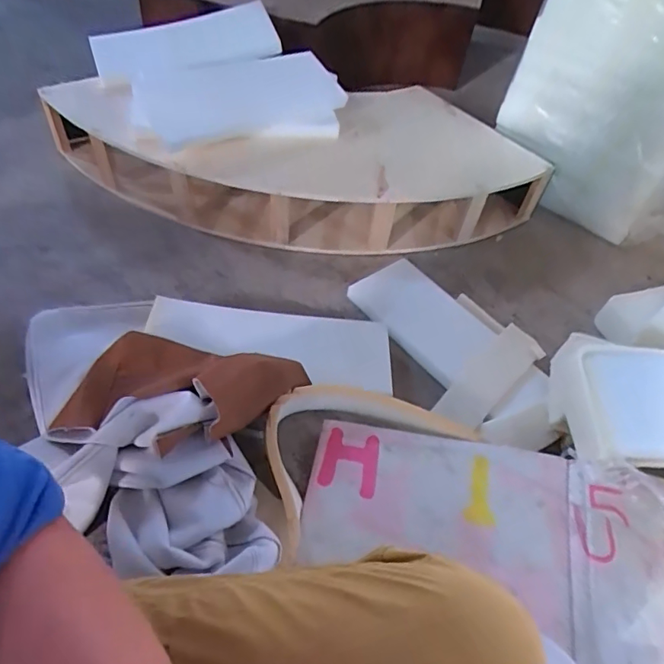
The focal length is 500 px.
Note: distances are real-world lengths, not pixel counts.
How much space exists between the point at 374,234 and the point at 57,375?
25.52 inches

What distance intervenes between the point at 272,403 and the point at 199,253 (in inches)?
16.76

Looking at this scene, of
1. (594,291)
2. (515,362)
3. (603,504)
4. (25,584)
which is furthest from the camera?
(594,291)

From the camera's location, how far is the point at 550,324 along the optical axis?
1.067 m

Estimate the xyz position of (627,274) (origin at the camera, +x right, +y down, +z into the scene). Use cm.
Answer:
(70.6, -13.7, 119.7)

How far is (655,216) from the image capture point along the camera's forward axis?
45.79 inches

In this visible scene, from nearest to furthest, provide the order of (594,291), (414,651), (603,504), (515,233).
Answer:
(414,651), (603,504), (594,291), (515,233)

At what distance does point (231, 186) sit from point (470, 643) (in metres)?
1.023

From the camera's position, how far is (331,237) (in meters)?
1.212

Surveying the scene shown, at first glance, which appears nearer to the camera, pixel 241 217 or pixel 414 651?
pixel 414 651

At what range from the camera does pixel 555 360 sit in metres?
0.874

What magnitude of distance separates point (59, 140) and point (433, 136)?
0.922 m

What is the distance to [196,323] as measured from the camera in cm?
91.9

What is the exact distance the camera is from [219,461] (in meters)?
0.702

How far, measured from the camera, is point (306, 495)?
28.99 inches

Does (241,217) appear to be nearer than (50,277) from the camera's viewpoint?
No

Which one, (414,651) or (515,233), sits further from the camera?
(515,233)

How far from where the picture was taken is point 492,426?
828 millimetres

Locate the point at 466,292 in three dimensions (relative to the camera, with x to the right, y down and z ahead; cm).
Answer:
(29.0, -8.5, 108.1)

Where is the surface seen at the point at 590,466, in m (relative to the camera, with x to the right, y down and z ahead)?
(0.367, 0.191, 0.711)

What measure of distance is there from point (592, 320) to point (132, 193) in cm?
109.8

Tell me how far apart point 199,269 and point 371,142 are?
0.494 meters

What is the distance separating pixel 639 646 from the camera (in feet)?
1.965
